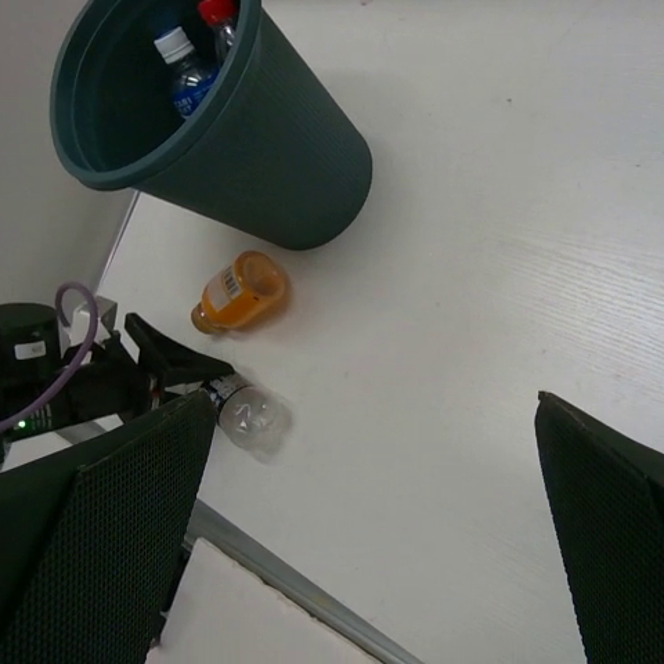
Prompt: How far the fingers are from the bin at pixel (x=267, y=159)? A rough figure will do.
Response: around 374 millimeters

